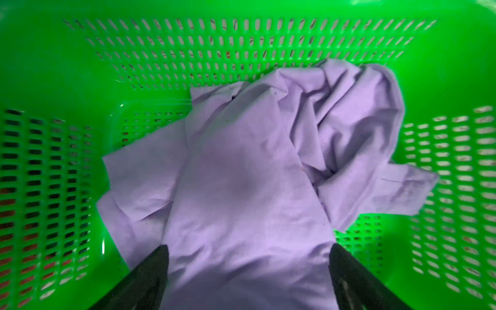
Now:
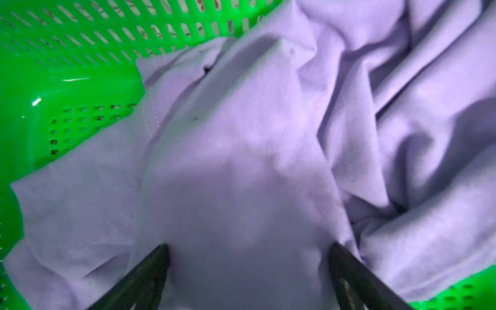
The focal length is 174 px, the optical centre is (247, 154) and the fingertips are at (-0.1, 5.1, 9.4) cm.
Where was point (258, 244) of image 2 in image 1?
[257, 191]
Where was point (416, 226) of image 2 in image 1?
[341, 176]
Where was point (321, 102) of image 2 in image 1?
[291, 117]
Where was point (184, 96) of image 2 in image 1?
[220, 109]
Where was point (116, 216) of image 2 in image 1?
[167, 180]
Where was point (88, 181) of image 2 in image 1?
[153, 158]
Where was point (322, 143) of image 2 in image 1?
[291, 138]
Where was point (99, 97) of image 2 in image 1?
[158, 107]
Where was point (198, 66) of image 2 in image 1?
[229, 95]
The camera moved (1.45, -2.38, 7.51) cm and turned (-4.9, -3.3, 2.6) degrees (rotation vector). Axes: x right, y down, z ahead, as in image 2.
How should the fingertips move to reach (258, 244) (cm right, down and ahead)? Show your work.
Same point in image 1: (257, 191)
Lens distortion: small
Corrected for the turn = (257, 191) rotated by (4.9, 3.3, -2.6) degrees = (268, 175)
Disparity in y = 175 - 244 = -69 px
Pixels from centre = 175 - 154 = 21 px
Depth = (focal length × move down - pixels from centre × move ahead) / disparity = (174 × (-2.38) - 21 × 7.51) / (-69) = (-414.12 - 157.71) / (-69) = -571.83 / (-69) = 8.3 cm
Right of the camera ≈ 0.5 cm
Down from the camera ≈ 4.0 cm
From the fingertips = (right, down, depth) - fingertips = (0.5, 4.0, 8.3) - (-0.1, 5.1, 9.4) = (0.6, -1.1, -1.1) cm
Between the fingers? maybe
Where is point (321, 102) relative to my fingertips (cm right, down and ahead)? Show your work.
Same point in image 1: (291, 117)
Lens distortion: small
Corrected for the turn = (291, 117) rotated by (4.9, 3.3, -2.6) degrees = (301, 98)
Disparity in x = 301 - 321 = -20 px
Pixels from centre = 301 - 247 = 54 px
Depth = (focal length × move right - pixels from centre × move ahead) / disparity = (174 × 1.45 - 54 × 7.51) / (-20) = (252.3 - 405.54) / (-20) = -153.24 / (-20) = 7.7 cm
Right of the camera = (x - centre x) × depth / focal length = (321 - 247) × 7.7 / 174 = 3.3 cm
Down from the camera = (y - centre y) × depth / focal length = (102 - 154) × 7.7 / 174 = -2.3 cm
From the fingertips = (right, down, depth) - fingertips = (3.3, -2.3, 7.7) - (-0.1, 5.1, 9.4) = (3.4, -7.4, -1.7) cm
Between the fingers? no
